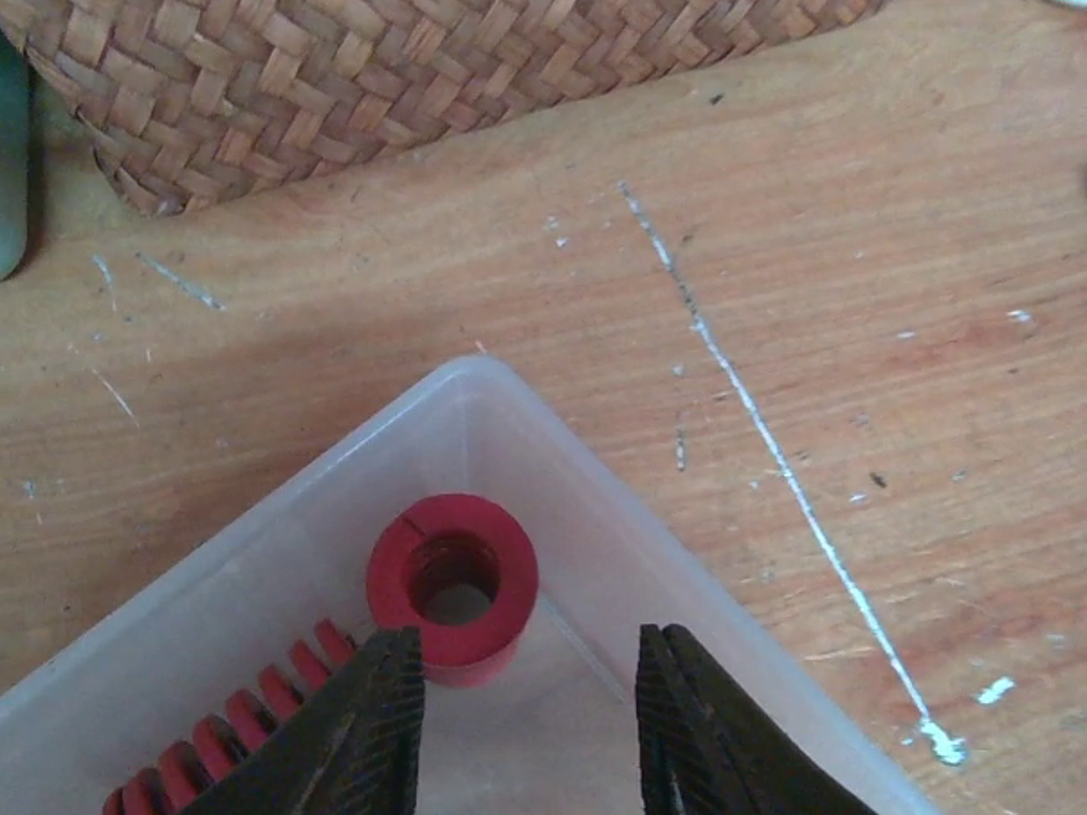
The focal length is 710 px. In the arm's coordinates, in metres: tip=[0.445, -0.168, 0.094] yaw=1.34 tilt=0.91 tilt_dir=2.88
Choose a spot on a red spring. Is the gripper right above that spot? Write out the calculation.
Red spring: at (455, 588)
Spot straight below the gripper: (517, 700)
Offset right in the image ≈ -0.014 m
Offset up in the image ≈ 0.018 m
Image right, in the arm's axes = (cos(yaw), sin(yaw)) = (cos(1.34), sin(1.34)) = (0.229, 0.973)
Image up, in the arm's axes = (-sin(yaw), cos(yaw)) = (-0.973, 0.229)
Move = offset right × image right + offset up × image up = -0.014 × (0.229, 0.973) + 0.018 × (-0.973, 0.229) = (-0.021, -0.010) m
Goal = tip + move = (0.445, -0.168) + (-0.021, -0.010) = (0.424, -0.178) m
Distance to move = √((-0.021)² + (-0.010)²) = 0.023 m
Lined up (within 0.02 m)? 0.023 ≥ 0.02, so no
